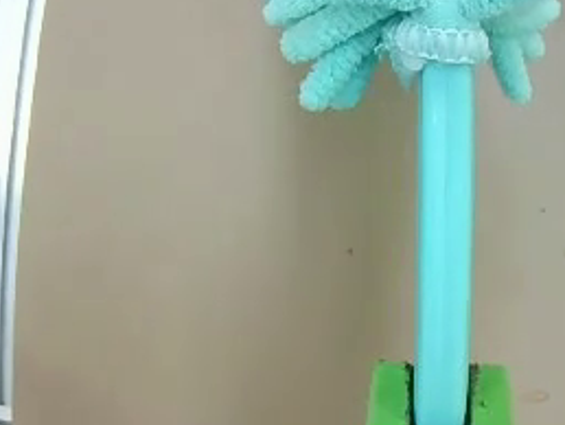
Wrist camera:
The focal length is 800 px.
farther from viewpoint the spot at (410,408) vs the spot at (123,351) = The spot at (123,351).
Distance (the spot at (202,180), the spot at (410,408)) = 29.0 centimeters.
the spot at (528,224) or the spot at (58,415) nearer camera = The spot at (528,224).
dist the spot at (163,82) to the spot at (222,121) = 3.9 centimeters.
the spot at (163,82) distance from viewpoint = 41.1 centimeters.
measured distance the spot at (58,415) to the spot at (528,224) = 27.8 centimeters.
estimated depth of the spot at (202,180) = 40.9 centimeters.
